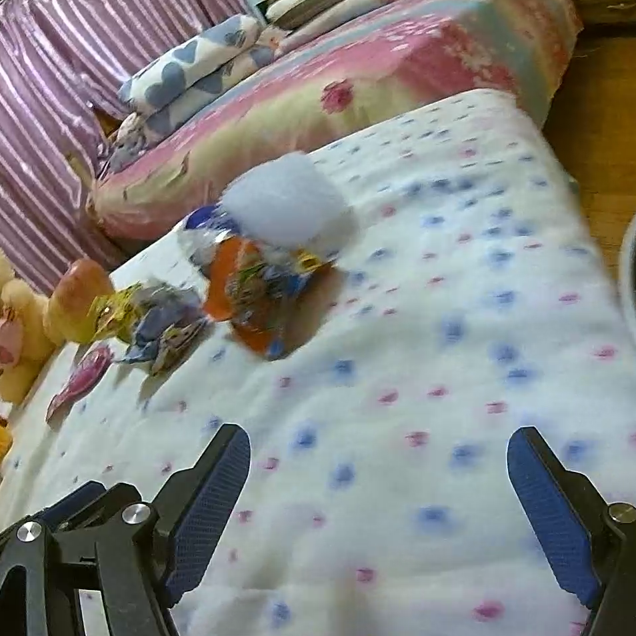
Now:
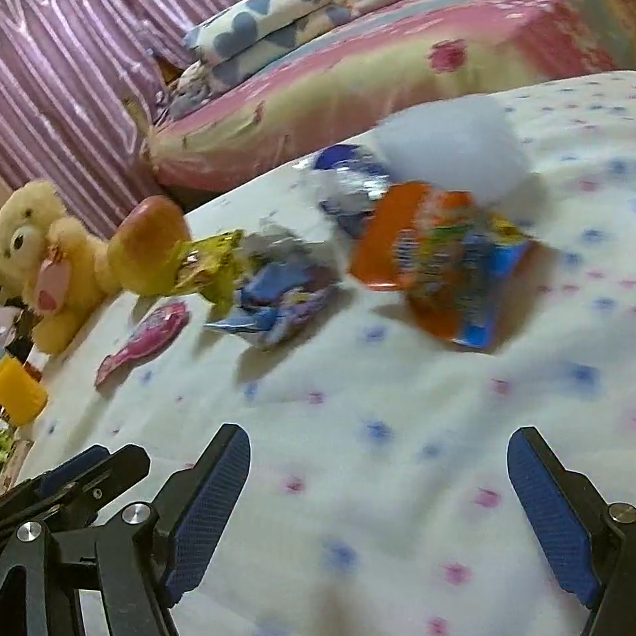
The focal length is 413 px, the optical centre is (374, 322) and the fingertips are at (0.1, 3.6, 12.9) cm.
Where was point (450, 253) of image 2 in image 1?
[251, 288]
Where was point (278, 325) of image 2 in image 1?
[160, 355]
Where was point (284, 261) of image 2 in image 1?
[162, 305]
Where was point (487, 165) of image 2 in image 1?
[296, 211]
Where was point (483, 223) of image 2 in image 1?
[287, 260]
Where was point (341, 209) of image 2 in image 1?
[201, 260]
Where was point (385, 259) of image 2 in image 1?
[223, 297]
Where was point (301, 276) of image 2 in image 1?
[175, 316]
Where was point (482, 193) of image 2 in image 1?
[298, 233]
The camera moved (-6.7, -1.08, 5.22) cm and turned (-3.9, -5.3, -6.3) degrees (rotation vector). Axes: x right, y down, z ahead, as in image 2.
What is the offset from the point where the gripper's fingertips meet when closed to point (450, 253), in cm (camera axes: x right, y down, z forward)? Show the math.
Match in image 1: (251, 288)
Lens distortion: small
Without the rotation = (251, 288) rotated by (3.9, 5.3, 6.3) degrees = (297, 250)
Disparity in x = 297 - 450 = -153 px
Pixels from centre = 297 - 374 = -77 px
Depth = (focal length * move right - pixels from centre * move ahead) / disparity = (413 * (-6.7) - (-77) * 5.22) / (-153) = (-2767.1 - (-401.94)) / (-153) = -2365.16 / (-153) = 15.5 cm
Right of the camera = (x - centre x) * depth / focal length = (450 - 374) * 15.5 / 413 = 2.9 cm
Down from the camera = (y - centre y) * depth / focal length = (253 - 322) * 15.5 / 413 = -2.6 cm
Offset = (right, down, depth) - fingertips = (2.9, -2.6, 15.5) - (0.1, 3.6, 12.9) = (2.8, -6.2, 2.6) cm
Between the fingers? no
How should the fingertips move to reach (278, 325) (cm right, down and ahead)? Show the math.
Match in image 1: (160, 355)
Lens distortion: too large to triangulate
Estimated depth ~ 19.4 cm
Right of the camera = (x - centre x) * depth / focal length = (278 - 374) * 19.4 / 413 = -4.5 cm
Down from the camera = (y - centre y) * depth / focal length = (325 - 322) * 19.4 / 413 = 0.1 cm
Offset = (right, down, depth) - fingertips = (-4.5, 0.1, 19.4) - (0.1, 3.6, 12.9) = (-4.6, -3.5, 6.5) cm
Between the fingers? no
